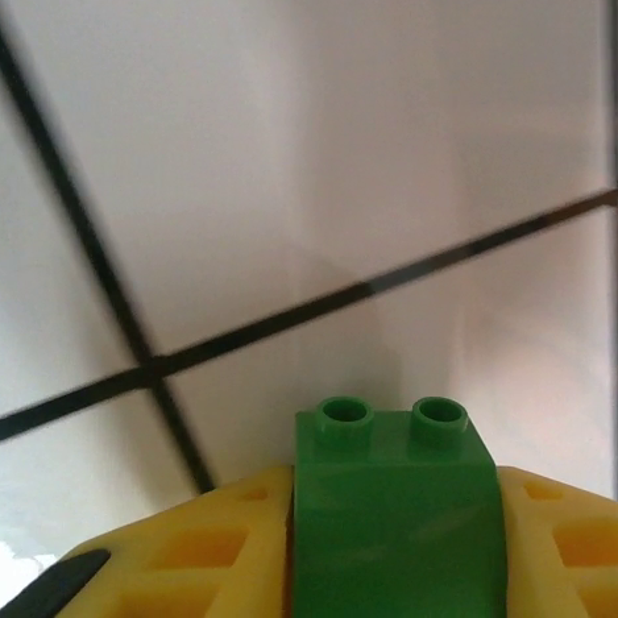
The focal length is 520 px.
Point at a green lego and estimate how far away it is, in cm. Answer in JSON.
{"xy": [399, 531], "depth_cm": 7.7}
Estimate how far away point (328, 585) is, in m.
0.075
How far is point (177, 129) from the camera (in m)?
0.074
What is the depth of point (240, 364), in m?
0.089
